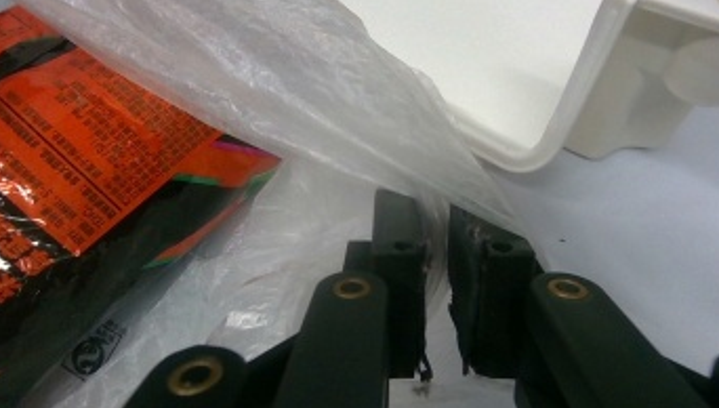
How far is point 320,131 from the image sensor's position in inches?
5.04

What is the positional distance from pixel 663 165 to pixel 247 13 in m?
0.148

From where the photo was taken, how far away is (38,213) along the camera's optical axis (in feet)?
0.431

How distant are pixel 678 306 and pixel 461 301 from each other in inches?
3.59

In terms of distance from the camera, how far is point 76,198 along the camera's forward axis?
0.135 m

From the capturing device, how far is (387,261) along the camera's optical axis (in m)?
0.081

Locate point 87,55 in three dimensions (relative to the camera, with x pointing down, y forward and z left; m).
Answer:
(-0.046, 0.146, 0.085)

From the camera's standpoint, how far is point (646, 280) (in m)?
0.140

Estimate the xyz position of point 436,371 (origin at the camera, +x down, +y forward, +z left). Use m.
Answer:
(0.048, 0.130, -0.022)

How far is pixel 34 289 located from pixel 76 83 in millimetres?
63

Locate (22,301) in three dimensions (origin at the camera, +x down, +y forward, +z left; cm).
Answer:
(2.7, 13.0, 9.2)

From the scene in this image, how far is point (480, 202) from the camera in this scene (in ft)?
0.340

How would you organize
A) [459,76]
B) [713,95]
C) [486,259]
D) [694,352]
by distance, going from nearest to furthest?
[486,259] → [713,95] → [694,352] → [459,76]

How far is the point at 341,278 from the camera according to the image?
77mm

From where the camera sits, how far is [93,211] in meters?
0.136

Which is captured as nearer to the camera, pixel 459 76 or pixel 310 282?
pixel 310 282

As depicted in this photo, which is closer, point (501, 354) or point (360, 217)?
point (501, 354)

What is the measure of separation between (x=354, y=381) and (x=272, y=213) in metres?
0.129

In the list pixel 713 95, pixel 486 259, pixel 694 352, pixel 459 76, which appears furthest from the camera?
pixel 459 76

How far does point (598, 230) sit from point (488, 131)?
0.055 meters

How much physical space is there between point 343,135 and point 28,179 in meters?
0.089

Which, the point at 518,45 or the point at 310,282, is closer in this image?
the point at 310,282

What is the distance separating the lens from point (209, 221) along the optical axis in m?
0.163
